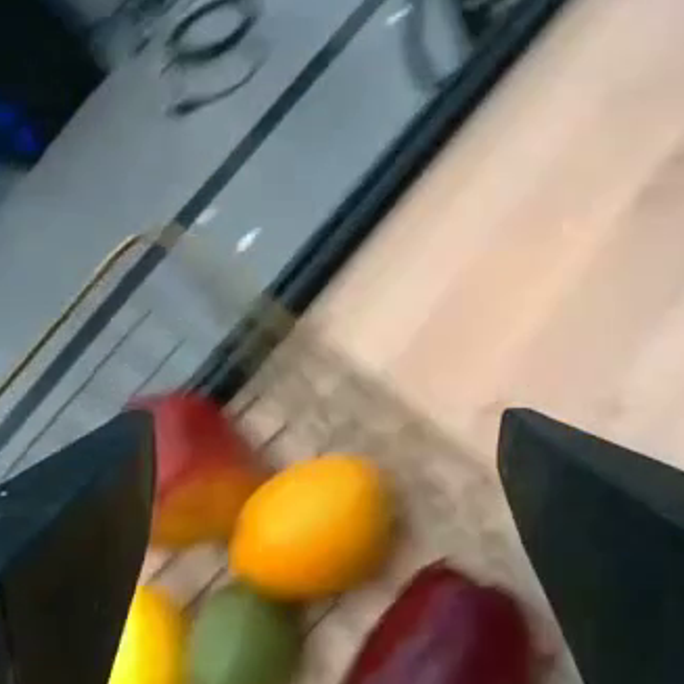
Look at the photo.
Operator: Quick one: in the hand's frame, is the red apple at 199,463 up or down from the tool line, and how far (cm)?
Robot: 10.3 centimetres down
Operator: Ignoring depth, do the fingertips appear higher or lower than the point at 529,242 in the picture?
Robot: lower
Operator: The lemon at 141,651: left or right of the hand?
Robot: left
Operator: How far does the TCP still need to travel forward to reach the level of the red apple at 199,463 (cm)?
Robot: about 16.9 centimetres
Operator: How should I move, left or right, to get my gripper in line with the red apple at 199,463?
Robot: left
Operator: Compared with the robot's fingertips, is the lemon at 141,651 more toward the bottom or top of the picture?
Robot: bottom
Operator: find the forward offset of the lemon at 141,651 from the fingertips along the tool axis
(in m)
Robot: about 0.140 metres
